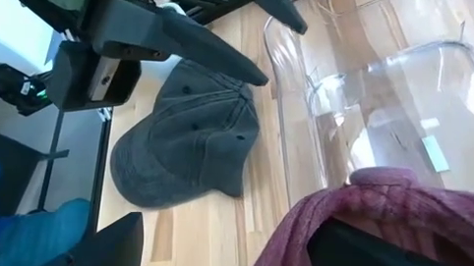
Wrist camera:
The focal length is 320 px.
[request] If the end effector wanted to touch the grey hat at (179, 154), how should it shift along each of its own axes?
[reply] left 1.3 in, down 2.1 in, forward 9.7 in
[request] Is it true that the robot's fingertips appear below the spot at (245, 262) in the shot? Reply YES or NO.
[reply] NO
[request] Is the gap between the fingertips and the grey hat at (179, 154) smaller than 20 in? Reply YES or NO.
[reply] YES
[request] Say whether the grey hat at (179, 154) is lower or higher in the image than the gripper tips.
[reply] higher
